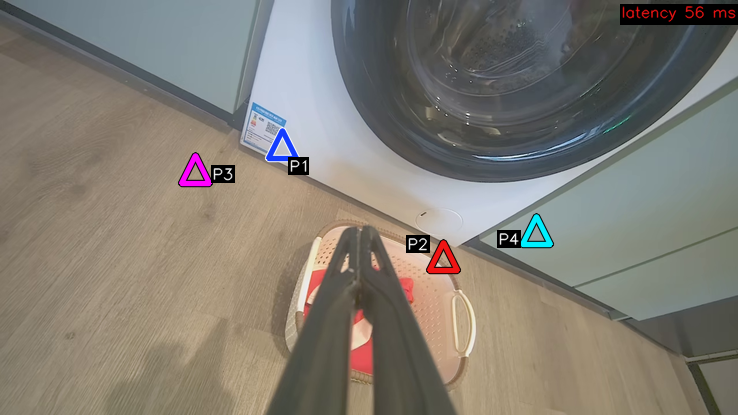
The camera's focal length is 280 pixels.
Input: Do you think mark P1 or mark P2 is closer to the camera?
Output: mark P1
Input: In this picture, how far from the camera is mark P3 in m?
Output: 0.570 metres
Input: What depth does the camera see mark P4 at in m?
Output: 0.695 metres
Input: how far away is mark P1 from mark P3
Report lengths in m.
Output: 0.180 metres
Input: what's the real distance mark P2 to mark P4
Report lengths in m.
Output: 0.241 metres
